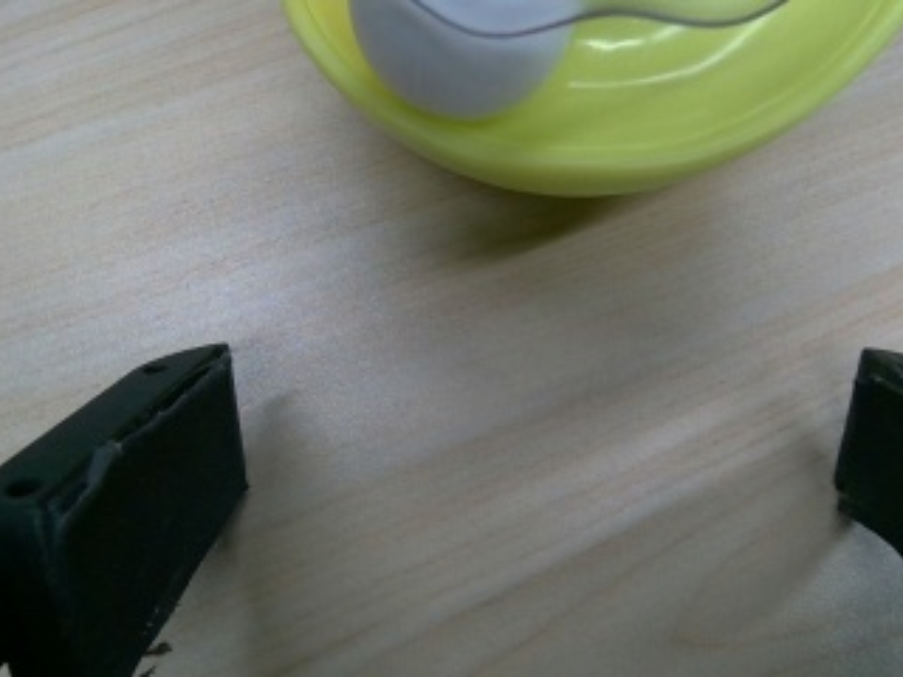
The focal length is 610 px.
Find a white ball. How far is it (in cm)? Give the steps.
Position in the image: (461, 74)
Opposite edges: (363, 47), (543, 79)
Span in pixels = sqrt((543 - 363)^2 + (79 - 47)^2) = 183 px
Real span: about 1.9 cm
Depth = focal length * real span / span in pixels = 610 * 1.9 / 183 = 6.3 cm
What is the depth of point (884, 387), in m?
0.076
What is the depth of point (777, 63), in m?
0.068
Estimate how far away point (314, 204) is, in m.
0.111
